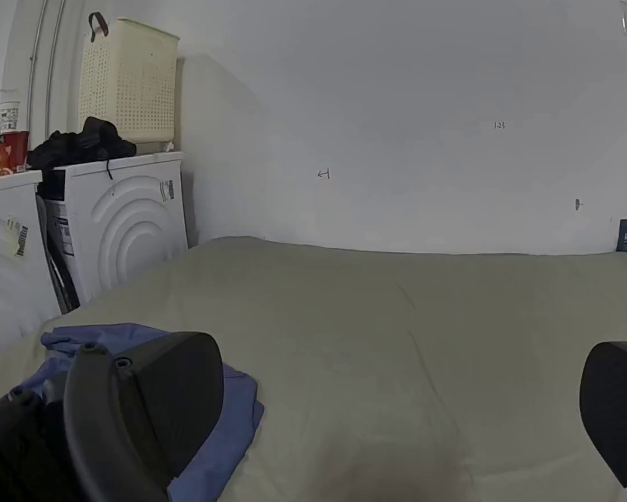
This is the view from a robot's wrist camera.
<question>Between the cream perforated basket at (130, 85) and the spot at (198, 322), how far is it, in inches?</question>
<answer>roughly 34.7 in</answer>
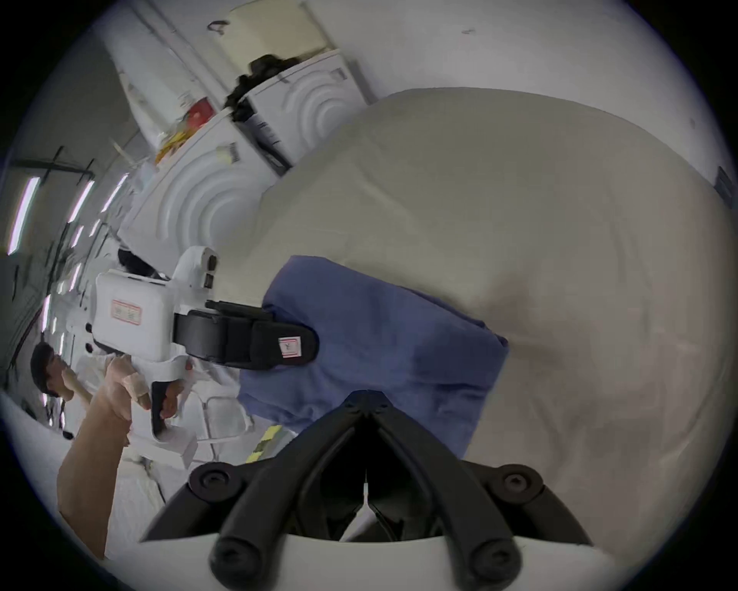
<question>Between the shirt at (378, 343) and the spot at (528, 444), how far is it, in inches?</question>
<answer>roughly 6.5 in</answer>
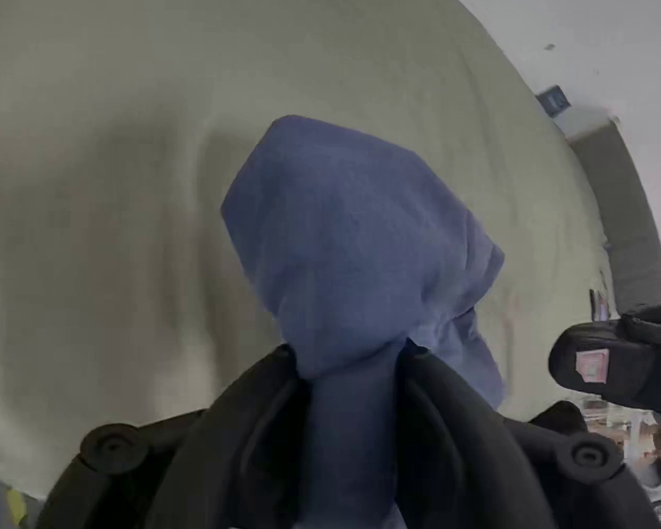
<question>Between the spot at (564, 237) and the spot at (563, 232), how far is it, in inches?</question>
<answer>roughly 0.5 in</answer>
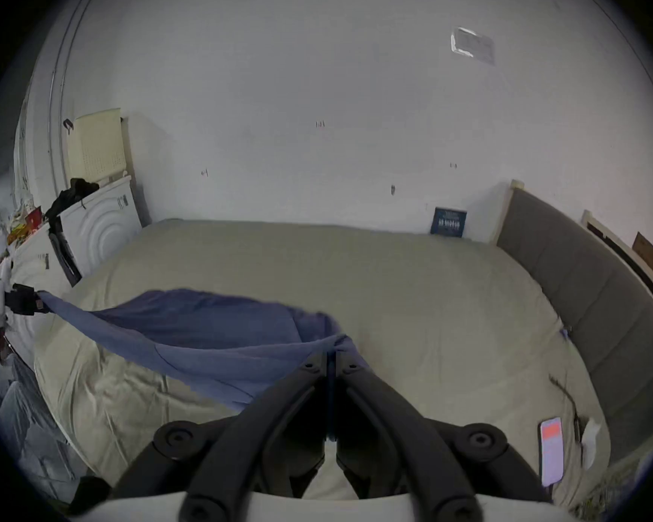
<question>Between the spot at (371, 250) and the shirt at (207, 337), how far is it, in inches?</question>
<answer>roughly 24.4 in</answer>
